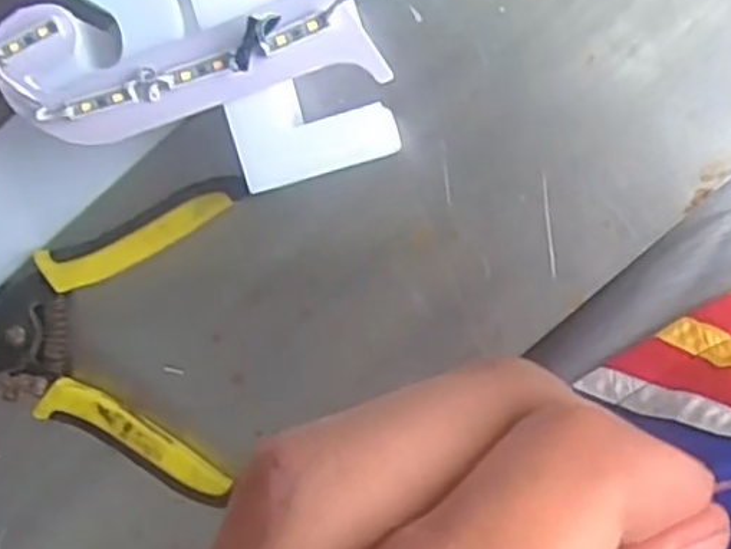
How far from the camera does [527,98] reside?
36.9 centimetres

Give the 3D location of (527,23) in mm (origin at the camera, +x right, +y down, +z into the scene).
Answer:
(64, -99, 364)

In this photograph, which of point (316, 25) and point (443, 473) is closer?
point (443, 473)

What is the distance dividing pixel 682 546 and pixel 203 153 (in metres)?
0.309

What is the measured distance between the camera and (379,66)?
32.7cm

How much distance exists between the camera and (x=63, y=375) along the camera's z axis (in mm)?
396

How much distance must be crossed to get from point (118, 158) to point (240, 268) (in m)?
0.068

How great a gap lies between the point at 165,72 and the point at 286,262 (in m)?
0.097

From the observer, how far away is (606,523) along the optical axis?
9.0 cm

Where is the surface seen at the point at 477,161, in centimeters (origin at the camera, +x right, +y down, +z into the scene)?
(4.5, -4.5, 37.3)

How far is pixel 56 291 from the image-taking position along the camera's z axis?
0.389 meters

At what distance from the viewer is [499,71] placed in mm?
367

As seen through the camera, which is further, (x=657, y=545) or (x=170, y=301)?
(x=170, y=301)

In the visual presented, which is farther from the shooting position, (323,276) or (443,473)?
(323,276)

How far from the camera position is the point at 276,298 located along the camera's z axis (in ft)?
1.288

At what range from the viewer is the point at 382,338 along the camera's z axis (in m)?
0.387

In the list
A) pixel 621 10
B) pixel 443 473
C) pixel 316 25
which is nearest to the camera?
pixel 443 473

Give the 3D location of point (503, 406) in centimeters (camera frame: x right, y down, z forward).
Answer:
(1.5, 1.4, 10.2)

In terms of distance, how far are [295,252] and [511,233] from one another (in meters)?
0.090

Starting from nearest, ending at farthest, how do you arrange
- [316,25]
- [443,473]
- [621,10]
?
[443,473], [316,25], [621,10]

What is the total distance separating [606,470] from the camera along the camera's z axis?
9.2cm

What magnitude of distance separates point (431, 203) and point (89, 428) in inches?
6.76

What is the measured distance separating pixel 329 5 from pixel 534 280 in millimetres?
137
